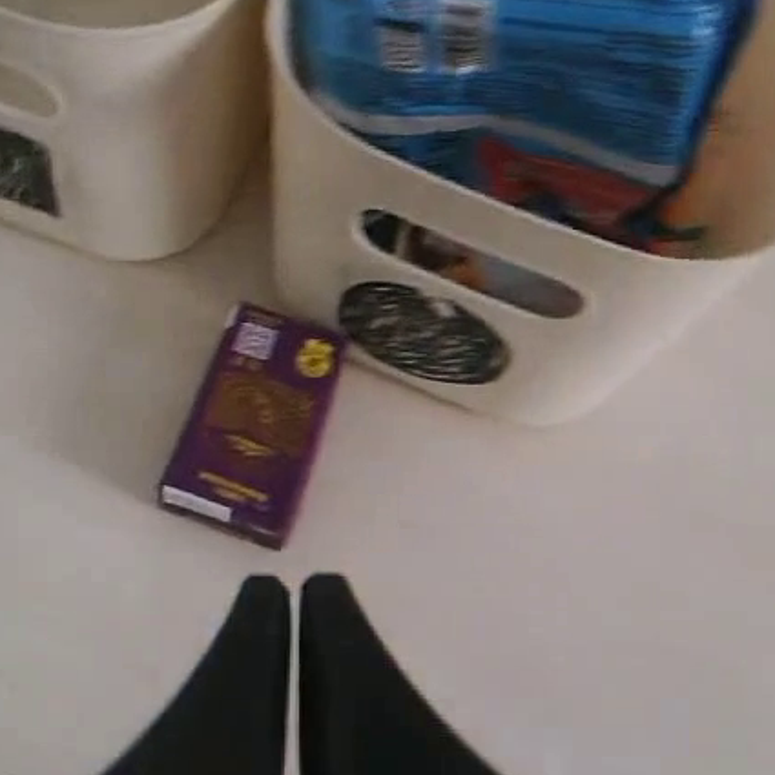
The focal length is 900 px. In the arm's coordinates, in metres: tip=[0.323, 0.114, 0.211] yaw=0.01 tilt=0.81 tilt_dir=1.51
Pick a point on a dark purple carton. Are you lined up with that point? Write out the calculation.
Dark purple carton: at (247, 449)
Spot straight below the gripper: (241, 757)
Gap right in the image ≈ -0.003 m
Gap up in the image ≈ 0.105 m
Image right, in the arm's axes = (cos(yaw), sin(yaw)) = (cos(0.01), sin(0.01)) = (1.000, 0.010)
Image up, in the arm's axes = (-sin(yaw), cos(yaw)) = (-0.010, 1.000)
Move = gap right · image right + gap up · image up = -0.003 · (1.000, 0.010) + 0.105 · (-0.010, 1.000) = (-0.004, 0.105) m
Goal = tip + move = (0.323, 0.114) + (-0.004, 0.105) = (0.319, 0.219) m
Distance to move = √((-0.004)² + 0.105²) = 0.105 m
Lined up (within 0.02 m)? 0.105 ≥ 0.02, so no
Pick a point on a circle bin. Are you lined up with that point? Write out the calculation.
Circle bin: at (97, 124)
Spot straight below the gripper: (241, 757)
Gap right in the image ≈ -0.061 m
Gap up in the image ≈ 0.196 m
Image right, in the arm's axes = (cos(yaw), sin(yaw)) = (cos(0.01), sin(0.01)) = (1.000, 0.010)
Image up, in the arm's axes = (-sin(yaw), cos(yaw)) = (-0.010, 1.000)
Move = gap right · image right + gap up · image up = -0.061 · (1.000, 0.010) + 0.196 · (-0.010, 1.000) = (-0.063, 0.195) m
Goal = tip + move = (0.323, 0.114) + (-0.063, 0.195) = (0.260, 0.309) m
Distance to move = √((-0.063)² + 0.195²) = 0.205 m
Lined up (within 0.02 m)? 0.205 ≥ 0.02, so no
